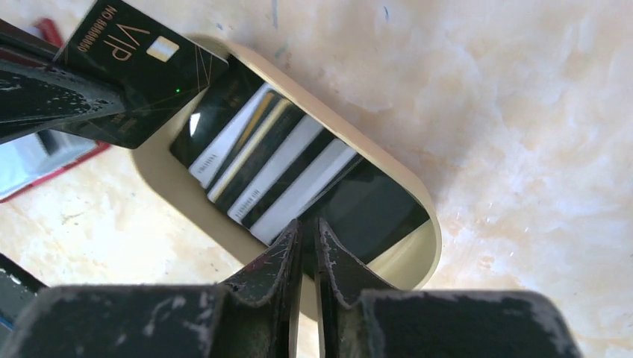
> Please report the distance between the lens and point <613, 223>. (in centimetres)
17.3 cm.
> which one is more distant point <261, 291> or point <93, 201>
Point <93, 201>.
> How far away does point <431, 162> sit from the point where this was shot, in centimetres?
19.1 cm.
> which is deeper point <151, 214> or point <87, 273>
Point <87, 273>.
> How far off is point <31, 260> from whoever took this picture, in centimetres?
32.0 cm.
